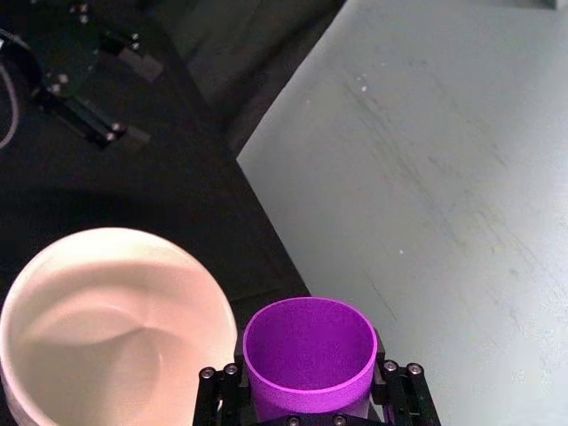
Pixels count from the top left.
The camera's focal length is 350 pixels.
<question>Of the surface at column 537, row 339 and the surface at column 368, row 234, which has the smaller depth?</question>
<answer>The surface at column 537, row 339</answer>
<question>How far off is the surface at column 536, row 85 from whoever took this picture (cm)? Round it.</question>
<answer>56 centimeters</answer>
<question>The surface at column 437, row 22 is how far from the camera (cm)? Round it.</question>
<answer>66 centimeters</answer>
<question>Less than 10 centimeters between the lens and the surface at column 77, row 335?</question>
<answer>No</answer>
